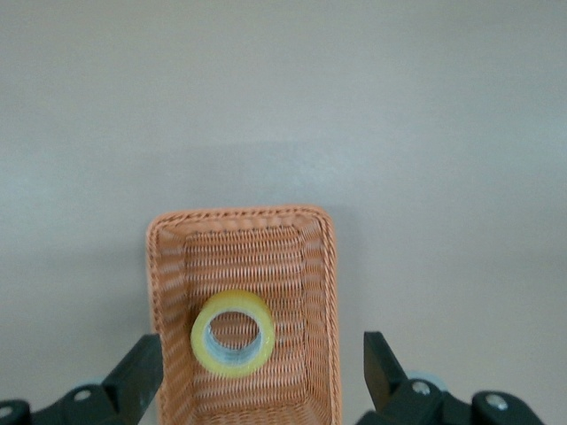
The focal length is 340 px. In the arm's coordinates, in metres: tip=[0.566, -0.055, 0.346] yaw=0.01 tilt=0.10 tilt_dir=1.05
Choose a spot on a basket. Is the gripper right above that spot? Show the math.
Basket: at (272, 252)
Going straight down, the gripper lands at: (264, 248)
Error right in the picture ≈ 0.012 m
Error up in the picture ≈ -0.007 m
Picture right, in the arm's axes = (cos(yaw), sin(yaw)) = (cos(0.01), sin(0.01)) = (1.000, 0.010)
Picture up, in the arm's axes = (-sin(yaw), cos(yaw)) = (-0.010, 1.000)
Move = error right · picture right + error up · picture up = 0.012 · (1.000, 0.010) + (-0.007) · (-0.010, 1.000) = (0.012, -0.007) m
Goal = tip + move = (0.566, -0.055) + (0.012, -0.007) = (0.578, -0.062) m
Length of the move = √(0.012² + (-0.007)²) = 0.014 m
Lined up (within 0.02 m)? 0.014 < 0.02, so yes
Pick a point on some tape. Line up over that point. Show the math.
Tape: at (227, 362)
Going straight down, the gripper lands at: (264, 248)
Error right in the picture ≈ -0.053 m
Error up in the picture ≈ -0.152 m
Picture right, in the arm's axes = (cos(yaw), sin(yaw)) = (cos(0.01), sin(0.01)) = (1.000, 0.010)
Picture up, in the arm's axes = (-sin(yaw), cos(yaw)) = (-0.010, 1.000)
Move = error right · picture right + error up · picture up = -0.053 · (1.000, 0.010) + (-0.152) · (-0.010, 1.000) = (-0.051, -0.153) m
Goal = tip + move = (0.566, -0.055) + (-0.051, -0.153) = (0.515, -0.208) m
Length of the move = √((-0.051)² + (-0.153)²) = 0.161 m
Already lined up (within 0.02 m)? 0.161 ≥ 0.02, so no
